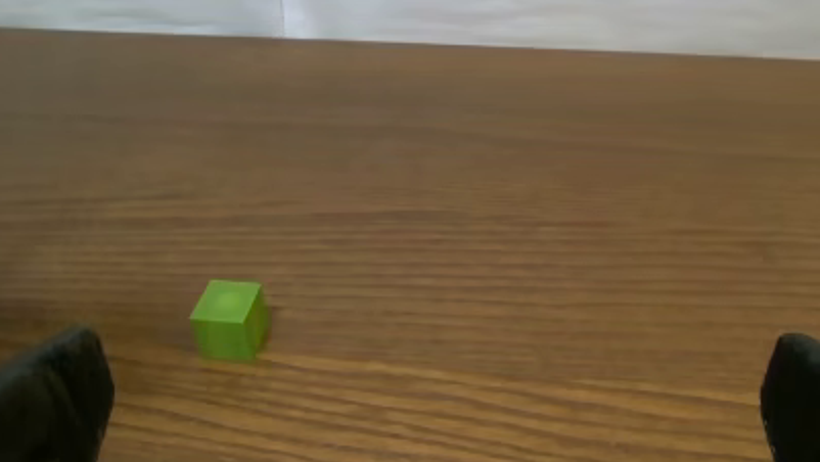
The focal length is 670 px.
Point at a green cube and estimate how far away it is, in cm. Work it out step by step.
Location: (230, 321)
Edges: (230, 281), (230, 360)
Span in the image = 360 - 281 = 79 px
True span ~ 3.7 cm
Depth = focal length * true span / span in the image = 670 * 3.7 / 79 = 31.4 cm
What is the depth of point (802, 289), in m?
0.356
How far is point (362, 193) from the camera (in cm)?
43.7
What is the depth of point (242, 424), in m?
0.289
